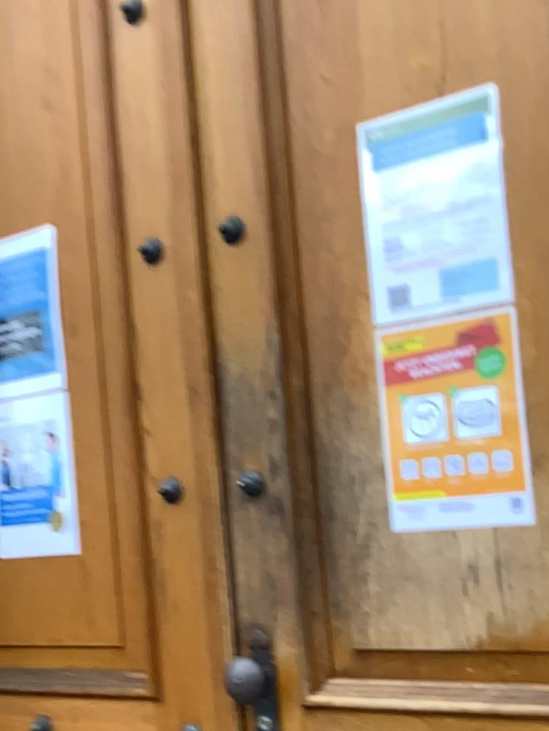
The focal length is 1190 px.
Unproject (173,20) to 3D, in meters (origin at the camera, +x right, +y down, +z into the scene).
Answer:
(-0.17, -0.57, 2.02)

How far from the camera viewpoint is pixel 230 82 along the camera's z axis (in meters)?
1.92

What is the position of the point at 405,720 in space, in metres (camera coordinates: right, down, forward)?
(0.19, 0.51, 1.70)

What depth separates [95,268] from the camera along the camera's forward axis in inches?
82.5

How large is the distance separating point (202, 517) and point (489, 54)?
2.68ft

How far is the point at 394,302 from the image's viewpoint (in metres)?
1.76

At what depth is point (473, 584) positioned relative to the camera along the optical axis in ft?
5.51

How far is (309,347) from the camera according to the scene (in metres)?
1.83

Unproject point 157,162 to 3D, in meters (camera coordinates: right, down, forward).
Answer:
(-0.20, -0.34, 2.01)

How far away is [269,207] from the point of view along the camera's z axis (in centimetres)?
190

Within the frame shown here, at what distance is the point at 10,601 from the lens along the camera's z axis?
2.19 m

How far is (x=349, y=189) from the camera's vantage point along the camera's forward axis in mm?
1803

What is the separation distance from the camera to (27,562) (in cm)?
215
